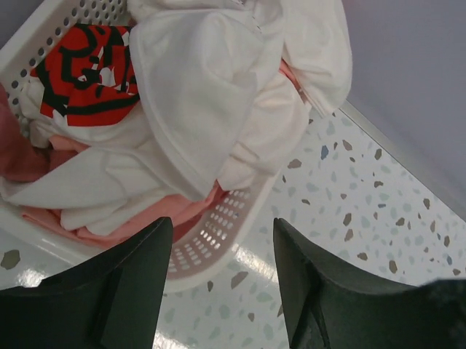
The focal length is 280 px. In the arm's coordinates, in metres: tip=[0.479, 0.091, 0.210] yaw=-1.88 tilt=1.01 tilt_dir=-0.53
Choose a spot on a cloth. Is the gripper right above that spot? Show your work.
Cloth: pixel (86, 74)
Going straight down, the gripper lands at: (180, 219)
Error right in the image ≈ -0.087 m
Error up in the image ≈ 0.121 m
Image right, in the arm's axes = (cos(yaw), sin(yaw)) = (cos(-1.88), sin(-1.88)) = (-0.304, -0.953)
Image up, in the arm's axes = (-sin(yaw), cos(yaw)) = (0.953, -0.304)
Move = error right · image right + error up · image up = -0.087 · (-0.304, -0.953) + 0.121 · (0.953, -0.304) = (0.142, 0.046) m
New position = tip + move = (0.479, 0.091) + (0.142, 0.046) = (0.621, 0.137) m
Length of the move = √(0.142² + 0.046²) = 0.149 m
Lined up (within 0.02 m)? 0.149 ≥ 0.02, so no
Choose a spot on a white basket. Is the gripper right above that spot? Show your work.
White basket: pixel (206, 249)
Going straight down, the gripper lands at: (180, 219)
Error right in the image ≈ 0.026 m
Error up in the image ≈ -0.029 m
Image right, in the arm's axes = (cos(yaw), sin(yaw)) = (cos(-1.88), sin(-1.88)) = (-0.304, -0.953)
Image up, in the arm's axes = (-sin(yaw), cos(yaw)) = (0.953, -0.304)
Move = error right · image right + error up · image up = 0.026 · (-0.304, -0.953) + (-0.029) · (0.953, -0.304) = (-0.036, -0.016) m
New position = tip + move = (0.479, 0.091) + (-0.036, -0.016) = (0.443, 0.075) m
Length of the move = √((-0.036)² + (-0.016)²) = 0.039 m
Lined up (within 0.02 m)? 0.039 ≥ 0.02, so no
